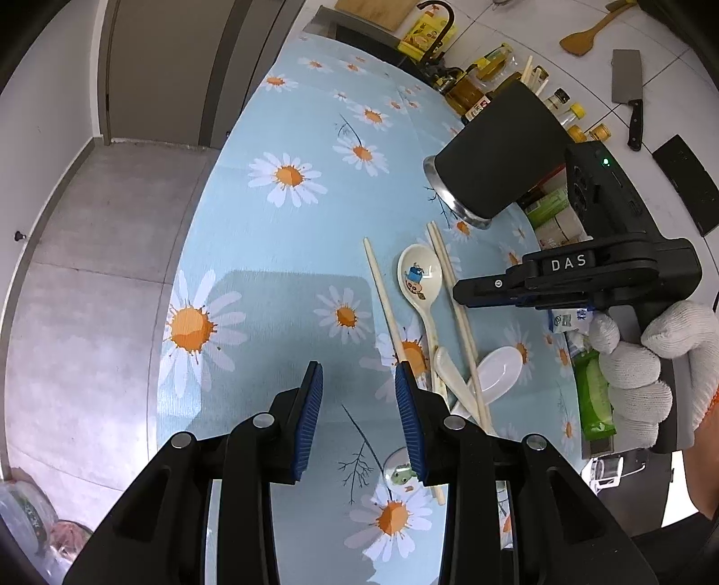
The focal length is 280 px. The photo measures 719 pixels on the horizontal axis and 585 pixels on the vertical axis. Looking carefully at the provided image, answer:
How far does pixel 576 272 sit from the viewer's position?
113mm

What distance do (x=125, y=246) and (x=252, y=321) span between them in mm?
1163

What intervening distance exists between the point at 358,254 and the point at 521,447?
16.0 centimetres

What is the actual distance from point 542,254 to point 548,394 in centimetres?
22.7

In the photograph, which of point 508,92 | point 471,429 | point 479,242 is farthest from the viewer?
point 479,242

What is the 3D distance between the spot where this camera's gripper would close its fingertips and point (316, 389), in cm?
3.0

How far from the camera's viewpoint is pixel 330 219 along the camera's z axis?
195mm

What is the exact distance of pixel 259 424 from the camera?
74 millimetres

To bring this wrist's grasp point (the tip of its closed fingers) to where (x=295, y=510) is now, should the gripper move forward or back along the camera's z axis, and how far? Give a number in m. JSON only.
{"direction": "back", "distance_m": 0.022}

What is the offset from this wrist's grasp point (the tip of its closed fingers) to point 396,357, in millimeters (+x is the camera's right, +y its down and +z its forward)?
(22, 2, 45)

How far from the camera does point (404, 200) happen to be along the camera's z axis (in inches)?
9.89

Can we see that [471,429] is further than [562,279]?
No

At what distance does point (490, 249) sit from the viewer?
30.3 cm

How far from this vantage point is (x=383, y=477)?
0.138 meters

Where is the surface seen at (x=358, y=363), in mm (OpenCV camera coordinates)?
(-2, 36, 162)

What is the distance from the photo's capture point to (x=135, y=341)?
74.5 centimetres

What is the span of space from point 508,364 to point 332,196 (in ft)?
0.626

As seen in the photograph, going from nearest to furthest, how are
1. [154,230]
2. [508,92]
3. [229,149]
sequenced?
1. [229,149]
2. [508,92]
3. [154,230]

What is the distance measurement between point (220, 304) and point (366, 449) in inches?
4.46

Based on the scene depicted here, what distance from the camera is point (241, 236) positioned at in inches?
6.10

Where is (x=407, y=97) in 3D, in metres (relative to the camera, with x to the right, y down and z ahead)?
(0.087, -0.384, 0.418)

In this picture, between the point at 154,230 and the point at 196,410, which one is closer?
the point at 196,410

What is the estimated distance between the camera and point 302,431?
78 millimetres

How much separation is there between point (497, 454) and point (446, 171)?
11.75 inches

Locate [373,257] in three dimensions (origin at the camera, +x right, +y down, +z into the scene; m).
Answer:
(0.008, -0.031, 0.198)

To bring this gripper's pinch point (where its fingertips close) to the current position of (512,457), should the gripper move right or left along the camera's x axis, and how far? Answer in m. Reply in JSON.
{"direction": "right", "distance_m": 0.043}

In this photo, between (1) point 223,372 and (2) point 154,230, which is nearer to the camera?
(1) point 223,372
